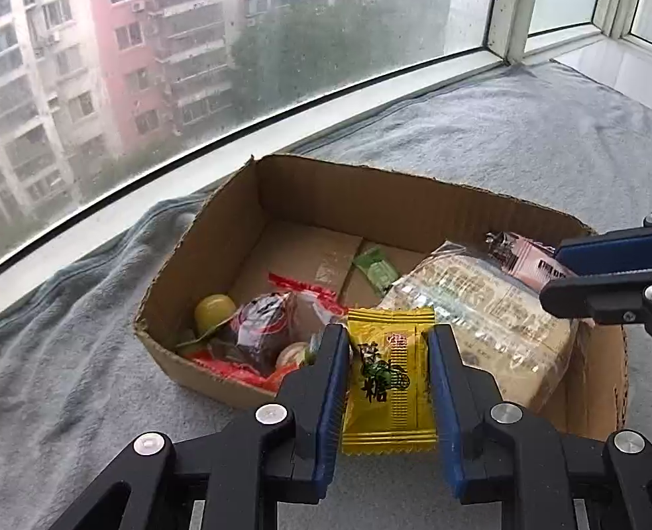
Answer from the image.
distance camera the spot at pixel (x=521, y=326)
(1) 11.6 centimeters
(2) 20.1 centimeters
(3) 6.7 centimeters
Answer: 2
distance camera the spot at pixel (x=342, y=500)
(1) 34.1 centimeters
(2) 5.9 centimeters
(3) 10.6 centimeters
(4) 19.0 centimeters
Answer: 4
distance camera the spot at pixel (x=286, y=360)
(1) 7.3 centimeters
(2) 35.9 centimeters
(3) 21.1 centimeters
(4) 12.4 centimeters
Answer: 3
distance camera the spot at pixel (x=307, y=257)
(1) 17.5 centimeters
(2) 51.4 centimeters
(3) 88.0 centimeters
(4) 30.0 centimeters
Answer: 4
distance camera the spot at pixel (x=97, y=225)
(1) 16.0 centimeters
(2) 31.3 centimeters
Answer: 2
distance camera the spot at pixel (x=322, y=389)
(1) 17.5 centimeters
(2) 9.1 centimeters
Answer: 2
